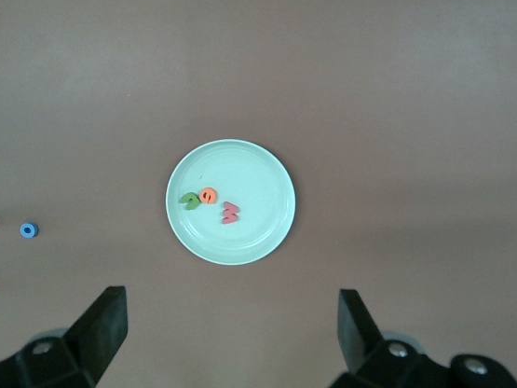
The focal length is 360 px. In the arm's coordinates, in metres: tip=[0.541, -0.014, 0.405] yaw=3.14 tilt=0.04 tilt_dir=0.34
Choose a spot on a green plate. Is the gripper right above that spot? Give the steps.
Green plate: pixel (258, 164)
Where the gripper would land: (259, 170)
Offset right in the picture ≈ -0.001 m
Offset up in the picture ≈ 0.010 m
Picture right, in the arm's axes = (cos(yaw), sin(yaw)) = (cos(3.14), sin(3.14)) = (-1.000, 0.002)
Picture up, in the arm's axes = (-sin(yaw), cos(yaw)) = (-0.002, -1.000)
Move = offset right * picture right + offset up * picture up = -0.001 * (-1.000, 0.002) + 0.010 * (-0.002, -1.000) = (0.001, -0.010) m
Target = tip + move = (0.541, -0.014) + (0.001, -0.010) = (0.542, -0.024) m
Length of the move = sqrt(0.001^2 + (-0.010)^2) = 0.010 m
Lined up (within 0.02 m)? 0.010 < 0.02, so yes
